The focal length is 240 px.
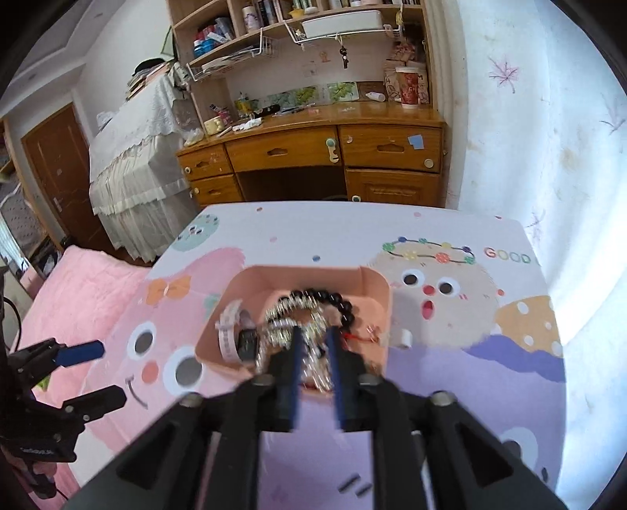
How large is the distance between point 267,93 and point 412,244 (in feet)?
4.383

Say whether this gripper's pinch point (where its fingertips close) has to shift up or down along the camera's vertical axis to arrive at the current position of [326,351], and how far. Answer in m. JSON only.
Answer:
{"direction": "down", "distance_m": 0.039}

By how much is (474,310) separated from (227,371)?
0.261 m

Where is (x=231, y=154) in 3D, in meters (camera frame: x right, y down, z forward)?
(-0.356, -0.494, 0.893)

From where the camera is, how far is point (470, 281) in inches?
9.85

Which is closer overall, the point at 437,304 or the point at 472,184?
the point at 437,304

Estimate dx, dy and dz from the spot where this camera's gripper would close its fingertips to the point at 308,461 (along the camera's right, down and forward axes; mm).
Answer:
(-7, 128, 29)

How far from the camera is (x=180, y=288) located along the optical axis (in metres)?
0.343

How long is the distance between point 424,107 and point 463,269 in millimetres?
838

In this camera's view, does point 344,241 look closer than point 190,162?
Yes

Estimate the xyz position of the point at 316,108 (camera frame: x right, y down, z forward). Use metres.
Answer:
(0.011, -0.735, 0.911)

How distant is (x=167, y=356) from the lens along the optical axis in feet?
0.845

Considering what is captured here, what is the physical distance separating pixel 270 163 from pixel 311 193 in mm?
342

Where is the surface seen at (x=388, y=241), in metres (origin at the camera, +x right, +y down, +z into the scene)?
(0.104, -0.040, 0.325)

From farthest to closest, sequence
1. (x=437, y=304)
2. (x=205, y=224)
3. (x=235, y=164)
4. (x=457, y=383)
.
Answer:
(x=235, y=164), (x=205, y=224), (x=437, y=304), (x=457, y=383)

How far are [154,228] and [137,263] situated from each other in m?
0.558

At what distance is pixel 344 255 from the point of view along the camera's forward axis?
1.060 ft

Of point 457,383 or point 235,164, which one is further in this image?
point 235,164

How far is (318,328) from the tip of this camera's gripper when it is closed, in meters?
0.096

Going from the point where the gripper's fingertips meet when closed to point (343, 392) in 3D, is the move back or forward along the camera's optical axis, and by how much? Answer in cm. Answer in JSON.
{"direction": "back", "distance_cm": 5.3}

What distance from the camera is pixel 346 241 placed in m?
0.342

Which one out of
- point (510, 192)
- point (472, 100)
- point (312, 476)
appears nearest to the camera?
point (312, 476)

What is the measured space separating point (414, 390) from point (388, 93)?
1163 millimetres

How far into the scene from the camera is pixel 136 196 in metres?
1.144

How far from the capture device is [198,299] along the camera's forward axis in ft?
1.045

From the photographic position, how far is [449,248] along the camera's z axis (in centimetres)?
29.3

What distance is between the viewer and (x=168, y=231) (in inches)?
51.19
